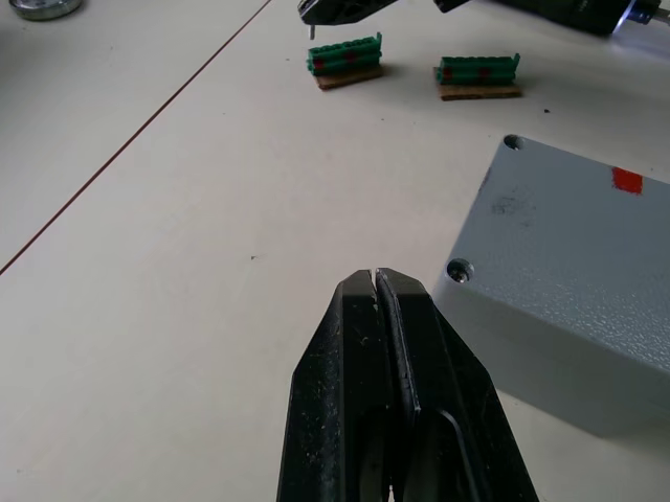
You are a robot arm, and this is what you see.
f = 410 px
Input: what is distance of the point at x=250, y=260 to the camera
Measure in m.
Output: The photo places the point at x=250, y=260 at a depth of 0.191 m.
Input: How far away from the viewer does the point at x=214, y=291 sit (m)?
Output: The point at x=214, y=291 is at a depth of 0.183 m.
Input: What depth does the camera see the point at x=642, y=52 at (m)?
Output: The distance between the camera and the point at x=642, y=52 comes out to 0.280 m.
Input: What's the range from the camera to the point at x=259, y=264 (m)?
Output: From the viewpoint of this photo, the point at x=259, y=264 is 0.190 m away.
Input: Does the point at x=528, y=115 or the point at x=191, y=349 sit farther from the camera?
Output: Between the point at x=528, y=115 and the point at x=191, y=349, the greater distance from the camera belongs to the point at x=528, y=115.
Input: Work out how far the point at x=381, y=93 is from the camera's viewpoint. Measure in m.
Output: From the viewpoint of this photo, the point at x=381, y=93 is 0.256 m away.
